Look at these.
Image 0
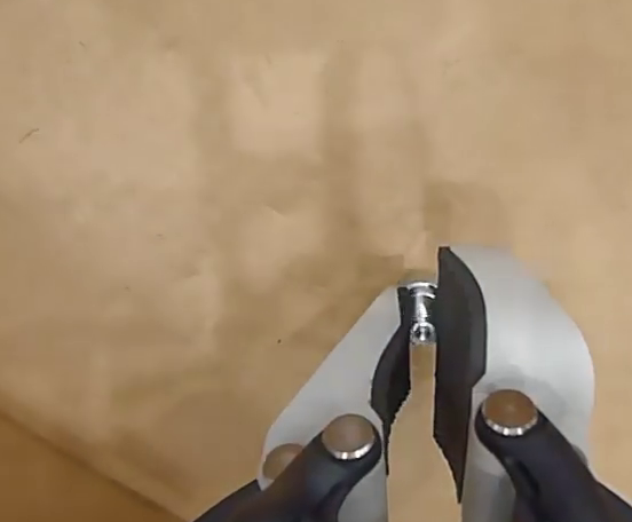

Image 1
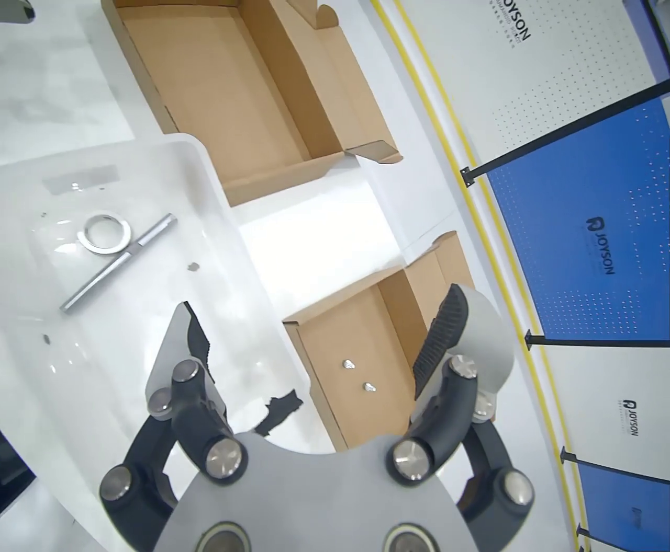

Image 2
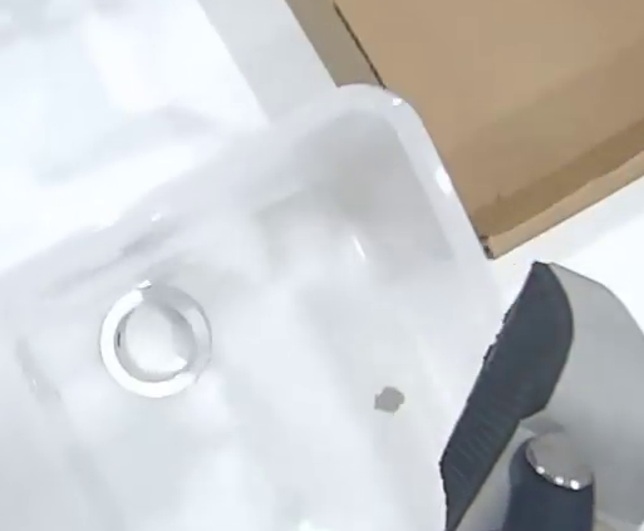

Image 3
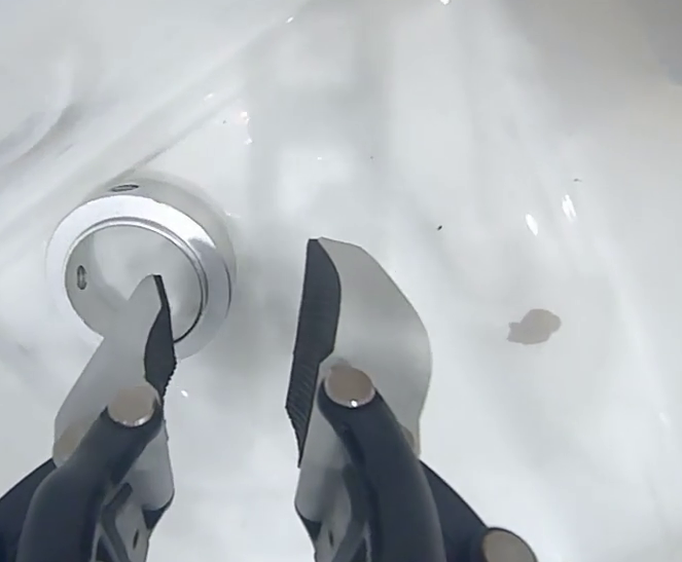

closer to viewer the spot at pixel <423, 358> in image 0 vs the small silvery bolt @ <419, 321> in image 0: The small silvery bolt @ <419, 321> in image 0.
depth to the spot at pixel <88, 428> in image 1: 24.0 centimeters.
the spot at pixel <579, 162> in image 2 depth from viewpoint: 27.8 centimeters.
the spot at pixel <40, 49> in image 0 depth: 12.4 centimeters.
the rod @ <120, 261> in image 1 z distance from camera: 27.3 centimeters.
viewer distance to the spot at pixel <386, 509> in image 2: 29.7 centimeters.
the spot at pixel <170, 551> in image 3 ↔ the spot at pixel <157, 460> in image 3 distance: 15.8 centimeters.
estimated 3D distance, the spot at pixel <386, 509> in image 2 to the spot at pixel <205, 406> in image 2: 9.9 centimeters.
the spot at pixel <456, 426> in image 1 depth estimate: 6.4 centimeters.
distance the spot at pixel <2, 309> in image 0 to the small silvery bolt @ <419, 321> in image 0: 9.7 centimeters.
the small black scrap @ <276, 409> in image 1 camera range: 33.9 centimeters.
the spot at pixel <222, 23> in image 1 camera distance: 36.2 centimeters.
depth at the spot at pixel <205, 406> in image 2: 28.5 centimeters.
